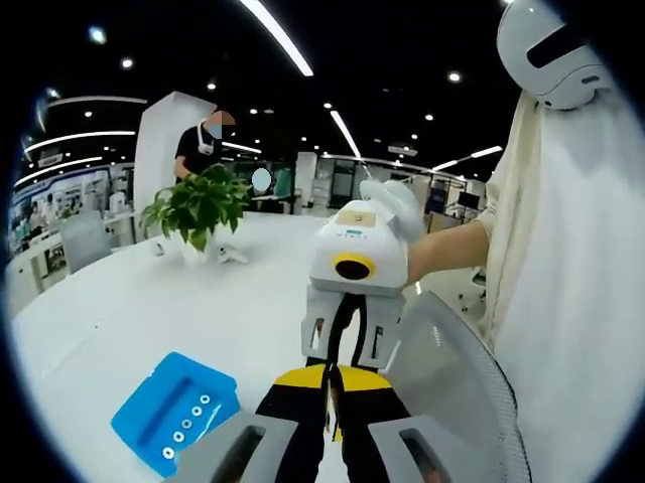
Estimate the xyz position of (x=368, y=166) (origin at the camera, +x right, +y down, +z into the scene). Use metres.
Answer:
(0.866, -2.476, 5.095)

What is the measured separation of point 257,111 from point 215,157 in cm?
272.3

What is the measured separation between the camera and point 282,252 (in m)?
0.84

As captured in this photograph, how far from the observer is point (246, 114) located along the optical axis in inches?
120.96

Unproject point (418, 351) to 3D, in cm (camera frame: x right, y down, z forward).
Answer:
(12.4, 13.3, 27.8)

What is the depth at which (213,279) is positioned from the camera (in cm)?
55.5

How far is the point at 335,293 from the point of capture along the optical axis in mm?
178

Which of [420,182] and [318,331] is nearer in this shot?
[318,331]

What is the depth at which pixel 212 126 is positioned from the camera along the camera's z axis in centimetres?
107.9

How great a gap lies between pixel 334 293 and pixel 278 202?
179.6 centimetres

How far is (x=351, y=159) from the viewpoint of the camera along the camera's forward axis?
5.05 meters

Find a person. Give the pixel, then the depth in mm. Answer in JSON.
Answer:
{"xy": [206, 145], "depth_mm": 1142}

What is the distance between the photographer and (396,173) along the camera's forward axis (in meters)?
5.09

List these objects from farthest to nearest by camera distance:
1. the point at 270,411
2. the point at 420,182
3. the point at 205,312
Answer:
the point at 420,182 → the point at 205,312 → the point at 270,411

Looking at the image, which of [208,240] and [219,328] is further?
[208,240]

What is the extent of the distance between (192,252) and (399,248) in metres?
0.73

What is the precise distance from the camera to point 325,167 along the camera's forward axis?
5096 mm

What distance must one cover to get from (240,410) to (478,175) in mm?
6863
